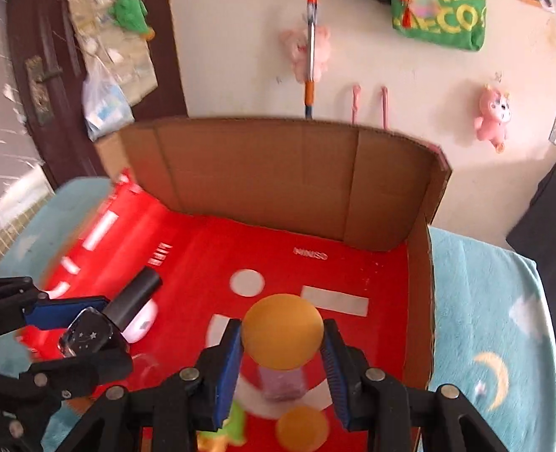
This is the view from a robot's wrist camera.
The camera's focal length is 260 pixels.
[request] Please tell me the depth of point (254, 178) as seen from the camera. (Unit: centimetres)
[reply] Point (254, 178) appears at a camera distance of 26.2 centimetres.
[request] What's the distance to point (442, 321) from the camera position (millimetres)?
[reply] From the viewpoint of this photo, point (442, 321) is 209 millimetres away.
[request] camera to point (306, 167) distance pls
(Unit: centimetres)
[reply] Point (306, 167) sits 23.5 centimetres from the camera.
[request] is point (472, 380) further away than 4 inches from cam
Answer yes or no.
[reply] Yes
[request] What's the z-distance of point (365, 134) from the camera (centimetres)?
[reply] Point (365, 134) appears at a camera distance of 19.1 centimetres.
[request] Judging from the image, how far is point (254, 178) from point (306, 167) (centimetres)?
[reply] The distance from point (254, 178) to point (306, 167) is 5.8 centimetres.
